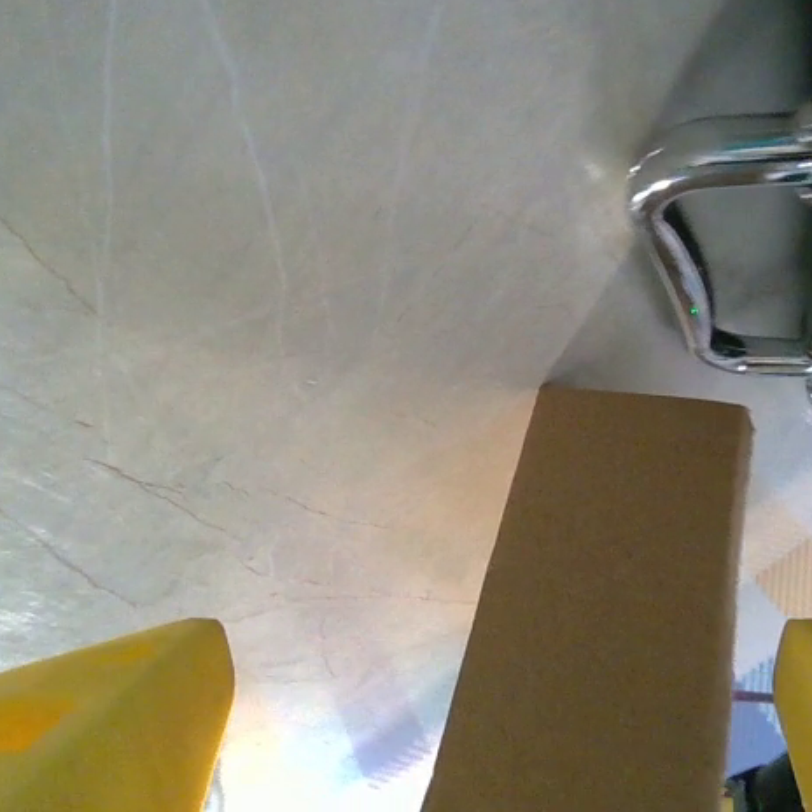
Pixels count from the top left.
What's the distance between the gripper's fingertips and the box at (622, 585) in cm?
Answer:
5.1 centimetres.
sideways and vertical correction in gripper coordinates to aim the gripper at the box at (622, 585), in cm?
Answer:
Right: 2.4 centimetres, down: 2.2 centimetres.
